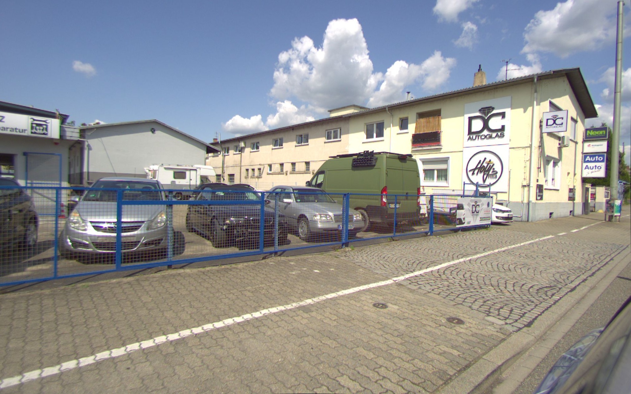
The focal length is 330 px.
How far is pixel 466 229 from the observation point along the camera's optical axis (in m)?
12.3

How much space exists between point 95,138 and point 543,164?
33.1 meters

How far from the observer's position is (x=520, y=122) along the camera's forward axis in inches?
681

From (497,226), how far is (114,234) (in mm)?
13662

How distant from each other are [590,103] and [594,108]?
0.83 meters

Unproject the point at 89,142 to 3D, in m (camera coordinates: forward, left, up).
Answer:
(28.24, 19.23, 4.18)

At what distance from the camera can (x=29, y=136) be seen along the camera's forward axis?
35.5 feet

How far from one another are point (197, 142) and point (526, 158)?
29.1 metres

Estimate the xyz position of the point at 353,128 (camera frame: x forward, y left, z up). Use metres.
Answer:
(26.28, -3.42, 5.00)

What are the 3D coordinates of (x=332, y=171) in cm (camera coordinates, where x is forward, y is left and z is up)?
(1205, -78, 77)

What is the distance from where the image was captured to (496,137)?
59.5 feet

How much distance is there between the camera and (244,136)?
38461 mm

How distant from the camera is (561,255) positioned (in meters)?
7.77

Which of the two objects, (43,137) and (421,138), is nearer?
(43,137)

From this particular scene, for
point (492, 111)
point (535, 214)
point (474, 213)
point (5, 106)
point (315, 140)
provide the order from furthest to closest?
point (5, 106) → point (315, 140) → point (492, 111) → point (535, 214) → point (474, 213)

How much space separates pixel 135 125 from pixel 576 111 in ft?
115

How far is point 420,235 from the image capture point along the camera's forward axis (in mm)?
10065

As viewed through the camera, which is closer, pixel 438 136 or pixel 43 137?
pixel 43 137

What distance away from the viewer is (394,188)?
10.4 m

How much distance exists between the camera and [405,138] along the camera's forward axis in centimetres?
2258

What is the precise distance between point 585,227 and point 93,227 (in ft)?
61.8

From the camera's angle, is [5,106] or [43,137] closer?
[43,137]

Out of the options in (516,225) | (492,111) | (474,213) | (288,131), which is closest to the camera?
(474,213)
